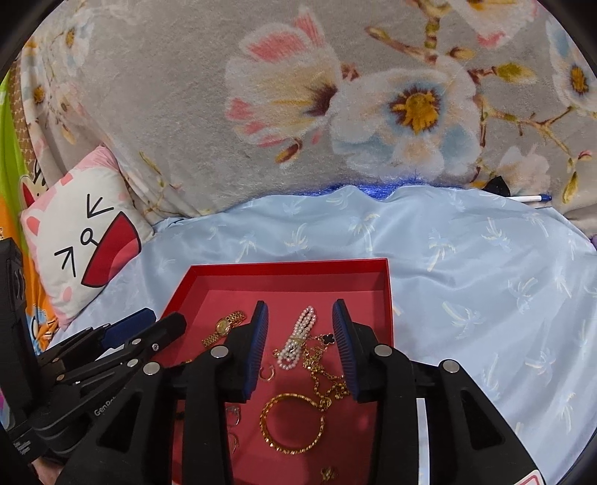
Prompt: the depth at the black clover near (328,339)? I need it in mm. Don't use digits.
Response: Two hundred twelve millimetres

Prompt: the point at (433,199) vs the point at (434,100), which is further away
Response: The point at (433,199)

Prompt: camera to the red tray near (291,266) distance pls
I need it in mm. Don't use digits.
Response: Two hundred forty-two millimetres

